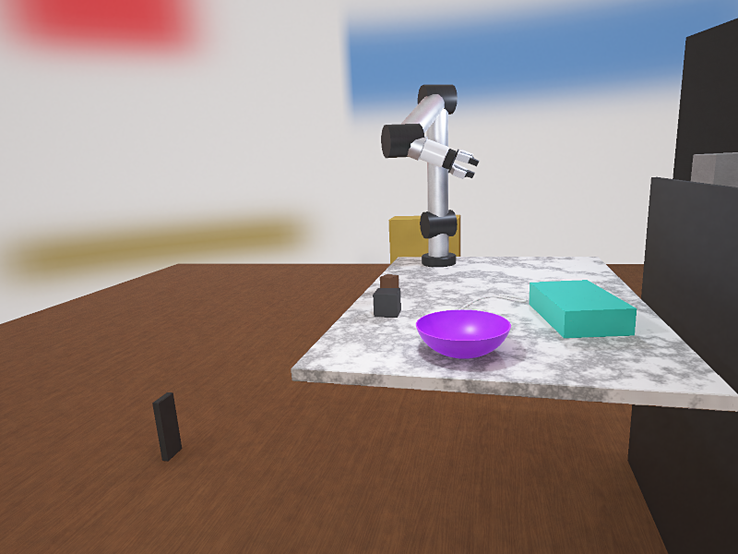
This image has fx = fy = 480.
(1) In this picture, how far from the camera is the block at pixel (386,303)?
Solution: 1.25 meters.
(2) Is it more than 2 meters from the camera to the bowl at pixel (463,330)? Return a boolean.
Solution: False
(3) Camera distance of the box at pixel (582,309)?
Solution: 1.05 meters.
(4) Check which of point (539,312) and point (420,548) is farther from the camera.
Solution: Point (420,548).
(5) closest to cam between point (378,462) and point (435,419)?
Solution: Point (378,462).
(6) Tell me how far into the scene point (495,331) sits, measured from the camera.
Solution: 1.04 meters.
